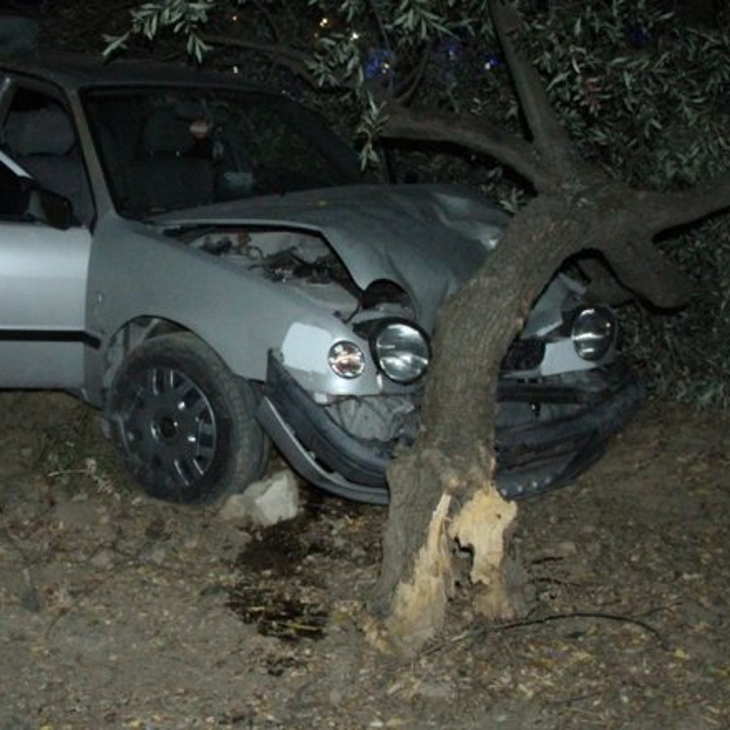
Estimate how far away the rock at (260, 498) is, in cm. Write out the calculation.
Opposite edges: (219, 517), (297, 479)
Actual size ≈ 34.5 cm
Size in pixels = √((297 - 219)² + (517 - 479)²) = 87 px
Focal length ≈ 1350 px
Distance = focal length · actual size / size in pixels = 1350 · 34.5 / 87 = 535.3 cm
